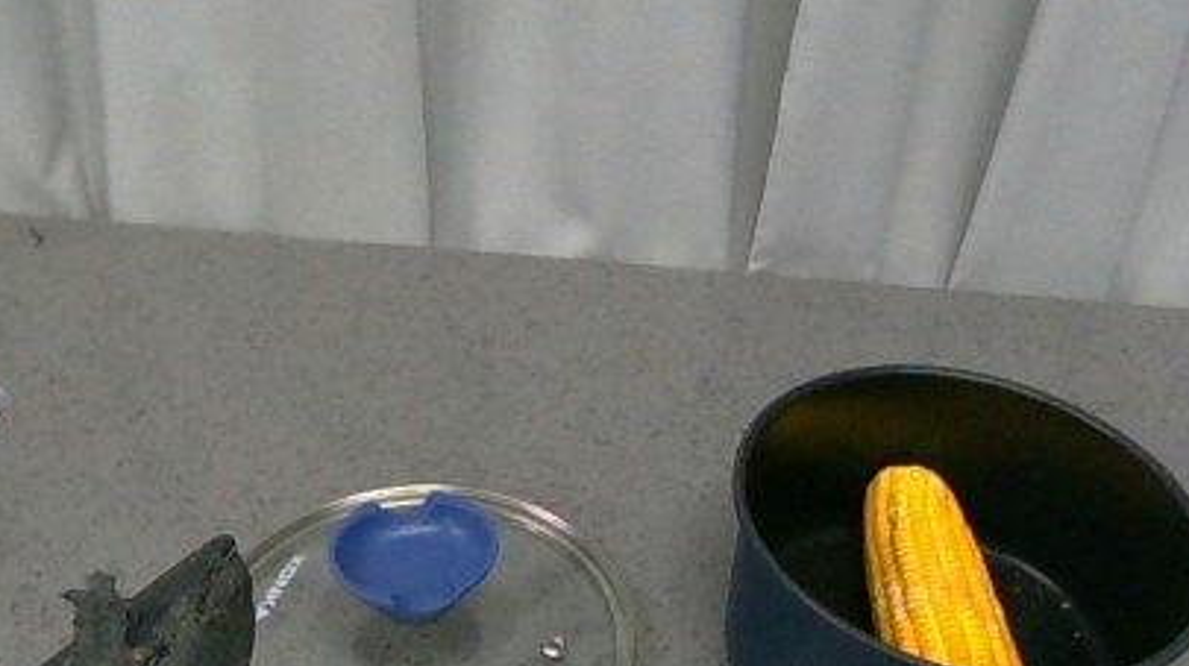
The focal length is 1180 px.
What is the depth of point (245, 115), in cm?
69.1
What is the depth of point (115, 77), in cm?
68.7
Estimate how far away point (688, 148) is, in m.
0.679
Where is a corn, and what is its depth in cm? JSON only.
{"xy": [929, 582], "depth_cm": 42.6}
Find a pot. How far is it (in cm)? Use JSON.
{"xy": [1099, 547], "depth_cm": 47.3}
